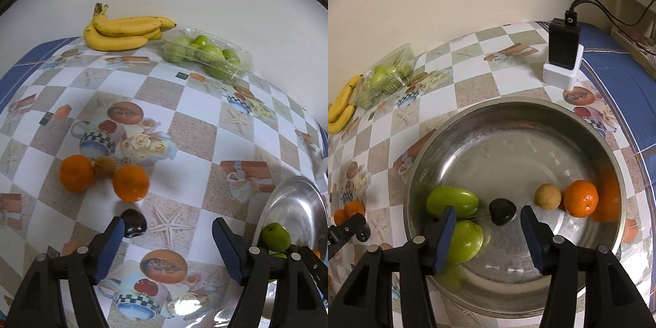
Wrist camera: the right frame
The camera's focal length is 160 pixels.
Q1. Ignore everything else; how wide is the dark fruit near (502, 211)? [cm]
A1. about 2.6 centimeters

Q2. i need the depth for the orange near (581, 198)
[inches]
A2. about 4.9 inches

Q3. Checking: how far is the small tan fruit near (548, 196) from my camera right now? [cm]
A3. about 13.8 centimeters

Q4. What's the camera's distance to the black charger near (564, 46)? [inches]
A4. about 5.2 inches

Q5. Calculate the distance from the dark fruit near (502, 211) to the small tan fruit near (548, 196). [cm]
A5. about 4.5 centimeters

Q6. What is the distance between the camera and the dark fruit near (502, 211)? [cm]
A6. about 14.5 centimeters

